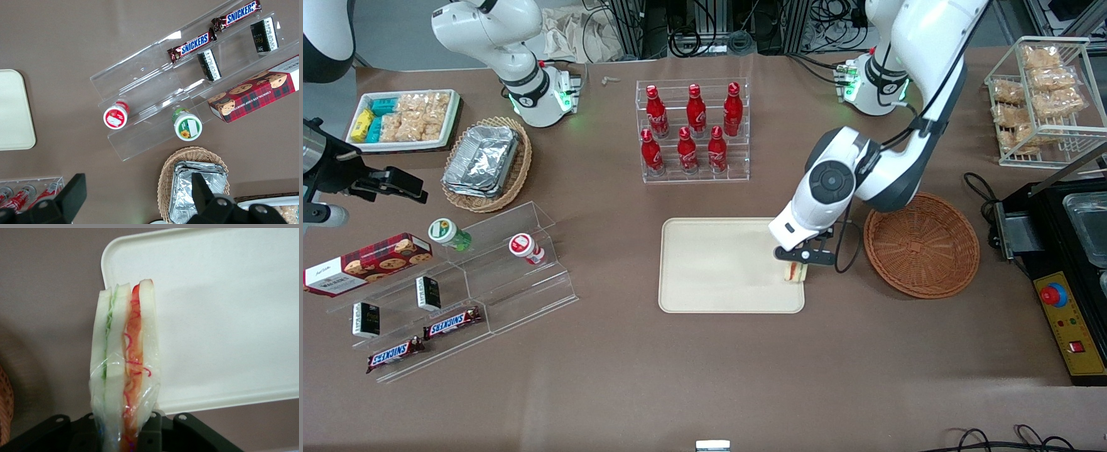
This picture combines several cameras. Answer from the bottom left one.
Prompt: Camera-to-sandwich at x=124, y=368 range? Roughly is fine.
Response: The sandwich at x=124, y=368 sits about 12 cm away.

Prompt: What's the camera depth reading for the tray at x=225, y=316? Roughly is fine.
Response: Estimated at 27 cm.

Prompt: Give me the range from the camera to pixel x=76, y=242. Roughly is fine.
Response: 24 cm from the camera.

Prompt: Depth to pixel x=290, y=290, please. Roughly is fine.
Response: Roughly 26 cm.

